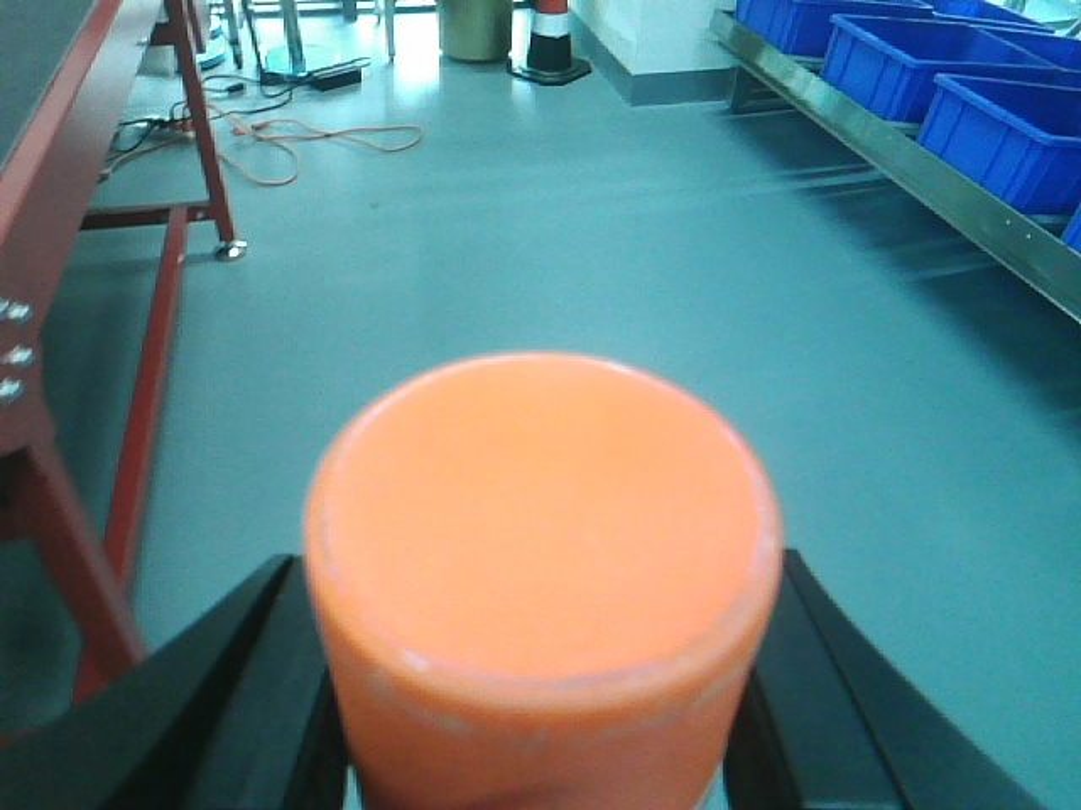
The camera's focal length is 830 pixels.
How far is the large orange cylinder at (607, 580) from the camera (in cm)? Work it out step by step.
Real size ≈ 4.6 cm
Opposite edges: (308, 580), (779, 580)
Apparent size = 779 - 308 = 471 px
Distance from the camera = focal length · real size / apparent size = 830 · 4.6 / 471 = 8.1 cm
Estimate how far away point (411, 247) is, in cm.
215.0
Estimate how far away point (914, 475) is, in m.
1.57
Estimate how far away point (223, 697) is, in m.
0.09
